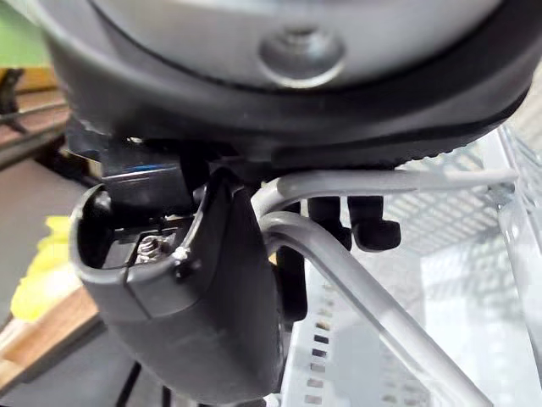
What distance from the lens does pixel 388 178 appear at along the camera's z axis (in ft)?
0.33

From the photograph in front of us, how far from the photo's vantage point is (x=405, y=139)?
63mm

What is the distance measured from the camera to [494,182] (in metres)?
0.17

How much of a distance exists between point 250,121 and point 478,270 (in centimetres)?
40.8

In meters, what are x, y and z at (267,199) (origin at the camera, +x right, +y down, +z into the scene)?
(-0.003, -0.003, 0.092)

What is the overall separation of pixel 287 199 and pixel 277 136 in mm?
39

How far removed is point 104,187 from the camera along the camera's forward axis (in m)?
0.06

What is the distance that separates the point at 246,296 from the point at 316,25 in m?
0.06

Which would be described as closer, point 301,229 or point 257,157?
point 257,157

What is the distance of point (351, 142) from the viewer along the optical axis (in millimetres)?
62

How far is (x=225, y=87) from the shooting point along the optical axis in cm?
4.9

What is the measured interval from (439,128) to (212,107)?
5.3 centimetres

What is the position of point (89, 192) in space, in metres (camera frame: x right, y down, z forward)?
(-0.045, -0.004, 0.060)

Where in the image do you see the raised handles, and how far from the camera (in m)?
(365, 293), 0.089 m

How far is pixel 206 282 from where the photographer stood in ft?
0.16

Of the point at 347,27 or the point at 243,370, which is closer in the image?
the point at 347,27

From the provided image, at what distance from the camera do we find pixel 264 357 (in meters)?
0.07
